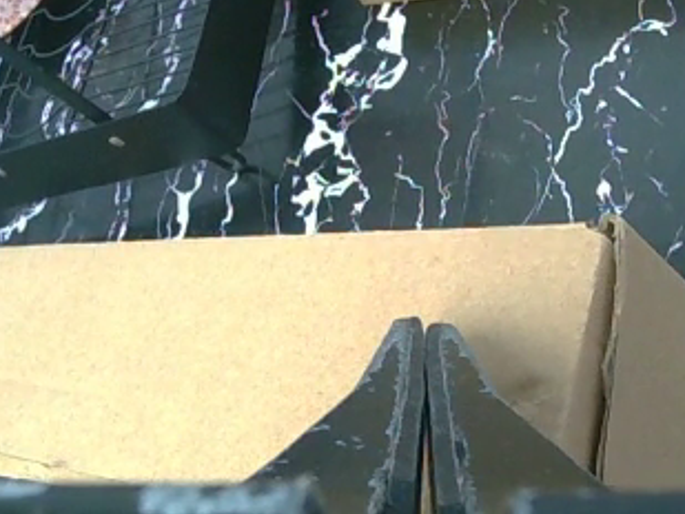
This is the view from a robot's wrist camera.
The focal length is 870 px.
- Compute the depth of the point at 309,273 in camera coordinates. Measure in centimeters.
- Around 18.4 centimeters.
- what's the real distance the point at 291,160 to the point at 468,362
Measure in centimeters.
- Estimated: 37.0 centimeters.
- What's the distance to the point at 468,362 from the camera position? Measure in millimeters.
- The point at 468,362 sits about 123 millimeters away.
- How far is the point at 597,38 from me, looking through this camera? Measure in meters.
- The point at 597,38 sits about 0.389 meters away.
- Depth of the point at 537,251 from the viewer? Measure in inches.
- Somewhere near 6.1 inches.
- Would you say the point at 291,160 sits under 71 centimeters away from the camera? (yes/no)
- Yes
